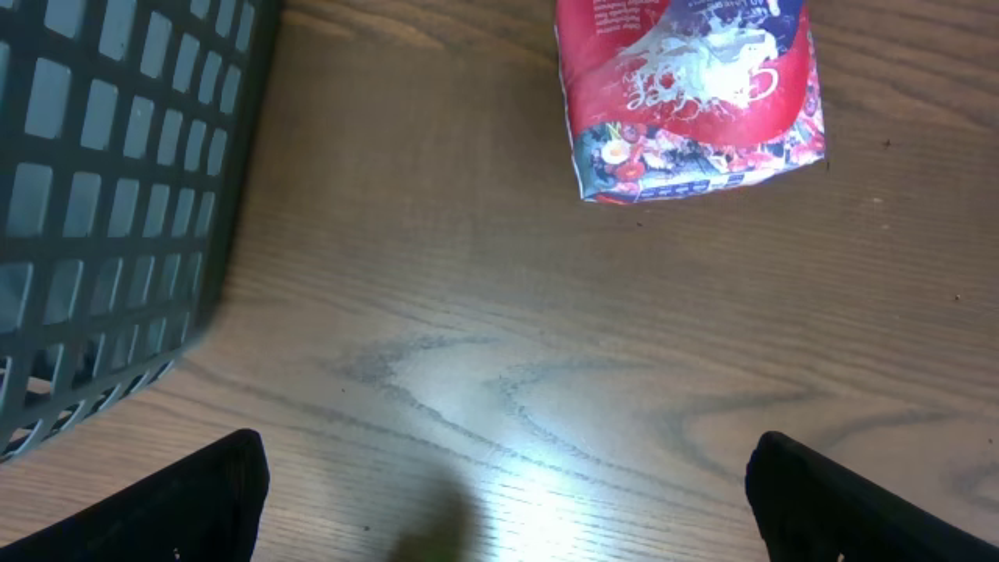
- Is the pink-red snack bag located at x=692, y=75 left or right of the robot hand?
- Looks like right.
- Quick one: is the gray basket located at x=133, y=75 leftward of the tool tip? Return a boolean.
- True
- Moving forward 6 cm along where it's aimed, does the hand stay short of the gray basket? Return a boolean.
- True
- What advance is still needed to bring the fingertips level with the pink-red snack bag?
- 21.2 cm or so.
